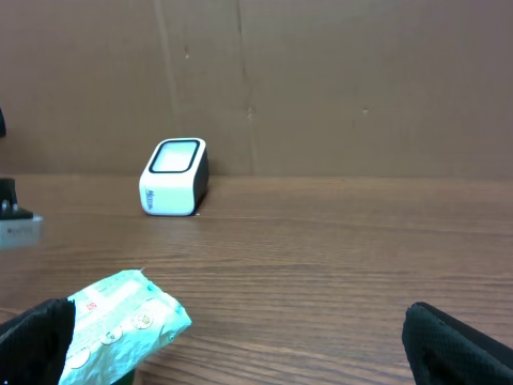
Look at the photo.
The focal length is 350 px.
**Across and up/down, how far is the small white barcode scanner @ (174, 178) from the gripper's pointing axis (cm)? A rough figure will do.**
10 left and 13 down

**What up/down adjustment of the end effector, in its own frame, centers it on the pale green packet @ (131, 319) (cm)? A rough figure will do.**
8 down

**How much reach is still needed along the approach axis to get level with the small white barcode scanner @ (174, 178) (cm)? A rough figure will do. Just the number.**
41

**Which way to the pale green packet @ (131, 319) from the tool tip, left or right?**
left

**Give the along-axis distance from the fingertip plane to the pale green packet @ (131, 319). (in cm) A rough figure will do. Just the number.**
8

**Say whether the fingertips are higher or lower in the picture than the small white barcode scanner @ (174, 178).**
lower

